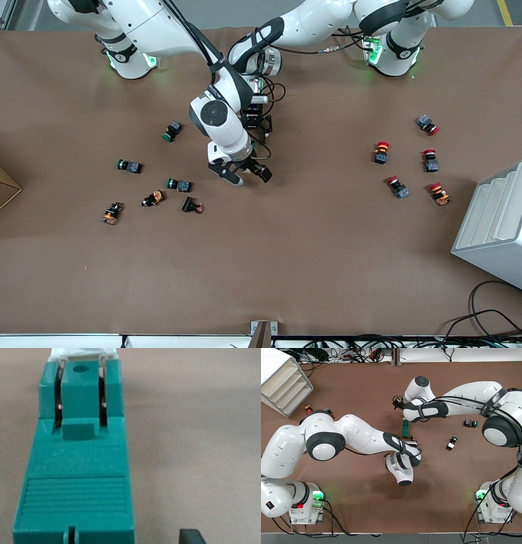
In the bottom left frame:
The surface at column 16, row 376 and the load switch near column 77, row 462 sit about 16 cm from each other.
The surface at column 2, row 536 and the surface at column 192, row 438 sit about 12 cm from each other.
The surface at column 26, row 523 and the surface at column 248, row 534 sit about 9 cm from each other.
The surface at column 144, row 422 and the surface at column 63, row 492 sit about 10 cm from each other.
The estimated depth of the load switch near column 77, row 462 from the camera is 16 cm.
